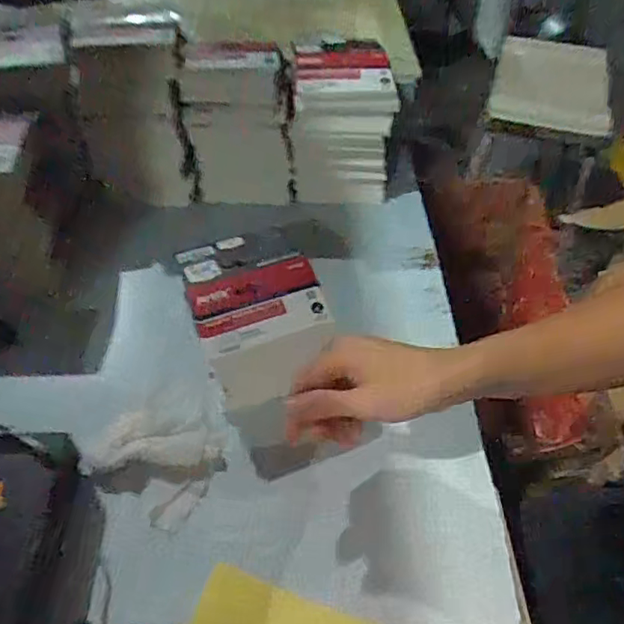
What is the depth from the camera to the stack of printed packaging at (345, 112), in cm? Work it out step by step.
Edge pixels: (346, 39), (345, 203)
True size parallel to the image plane ≈ 18.3 cm
Apparent size = √((346 − 345)² + (203 − 39)²) = 164 px
Focal length ≈ 560 px
Depth = focal length × true size ÷ apparent size = 560 × 18.3 ÷ 164 = 62.5 cm
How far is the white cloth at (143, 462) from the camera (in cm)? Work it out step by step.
Edge pixels: (225, 430), (151, 525)
True size parallel to the image plane ≈ 9.2 cm
Apparent size = √((225 − 151)² + (525 − 430)²) = 120 px
Depth = focal length × true size ÷ apparent size = 560 × 9.2 ÷ 120 = 42.9 cm
